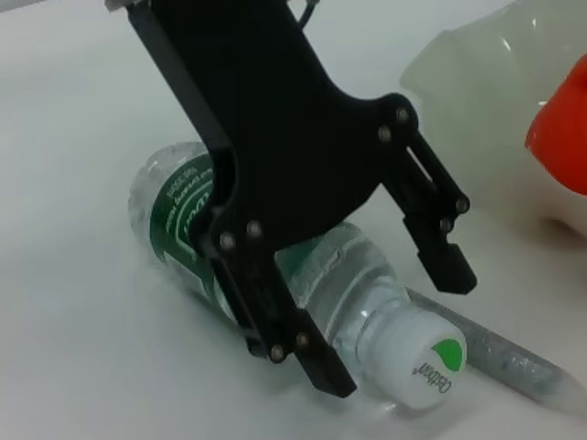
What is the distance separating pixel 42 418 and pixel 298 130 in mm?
171

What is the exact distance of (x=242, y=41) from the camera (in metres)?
0.274

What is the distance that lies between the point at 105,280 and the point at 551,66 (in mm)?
268

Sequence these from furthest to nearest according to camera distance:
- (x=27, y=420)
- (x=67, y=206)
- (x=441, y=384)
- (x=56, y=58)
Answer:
(x=56, y=58), (x=67, y=206), (x=27, y=420), (x=441, y=384)

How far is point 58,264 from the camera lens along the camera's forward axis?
1.534 feet

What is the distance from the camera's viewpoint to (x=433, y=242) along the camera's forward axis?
0.344 m

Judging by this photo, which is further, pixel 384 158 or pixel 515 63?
pixel 515 63

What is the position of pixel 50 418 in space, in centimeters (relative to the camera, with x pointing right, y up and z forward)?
(-9.5, -7.7, 37.6)

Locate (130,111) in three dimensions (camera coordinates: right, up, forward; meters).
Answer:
(-0.105, 0.070, 0.608)

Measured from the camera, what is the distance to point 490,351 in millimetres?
359

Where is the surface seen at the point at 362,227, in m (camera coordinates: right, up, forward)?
(0.034, -0.003, 0.460)

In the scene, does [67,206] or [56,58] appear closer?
[67,206]

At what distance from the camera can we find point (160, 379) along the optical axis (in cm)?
38.6

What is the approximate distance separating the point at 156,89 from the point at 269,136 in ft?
1.196

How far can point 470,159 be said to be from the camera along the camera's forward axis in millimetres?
432

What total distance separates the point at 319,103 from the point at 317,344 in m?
0.077

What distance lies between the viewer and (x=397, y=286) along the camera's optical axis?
0.352m

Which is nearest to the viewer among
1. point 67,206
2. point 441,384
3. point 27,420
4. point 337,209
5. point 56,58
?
point 337,209

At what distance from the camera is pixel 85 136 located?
585mm

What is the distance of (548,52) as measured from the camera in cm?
52.2

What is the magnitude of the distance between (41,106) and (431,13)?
284mm

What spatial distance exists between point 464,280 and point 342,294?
0.045 meters

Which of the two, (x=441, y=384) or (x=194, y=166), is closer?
(x=441, y=384)
